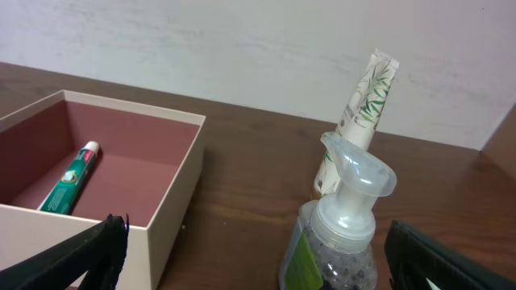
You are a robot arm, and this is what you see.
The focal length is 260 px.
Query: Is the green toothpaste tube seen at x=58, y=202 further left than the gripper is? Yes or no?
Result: Yes.
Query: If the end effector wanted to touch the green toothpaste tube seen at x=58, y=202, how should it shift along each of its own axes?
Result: 0.211 m to the left; 0.101 m down; 0.152 m forward.
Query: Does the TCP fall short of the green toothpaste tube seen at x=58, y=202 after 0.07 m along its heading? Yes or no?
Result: Yes.
